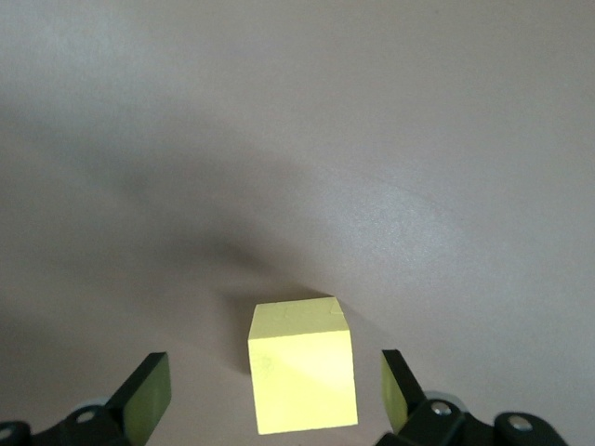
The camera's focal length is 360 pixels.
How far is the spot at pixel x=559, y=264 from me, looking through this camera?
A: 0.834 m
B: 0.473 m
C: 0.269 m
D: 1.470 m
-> C
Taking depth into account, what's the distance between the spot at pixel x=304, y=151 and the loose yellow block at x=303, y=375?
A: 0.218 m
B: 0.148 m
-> B
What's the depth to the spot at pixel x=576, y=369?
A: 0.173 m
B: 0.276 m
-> B
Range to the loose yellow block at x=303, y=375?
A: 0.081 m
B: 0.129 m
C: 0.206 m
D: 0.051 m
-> C
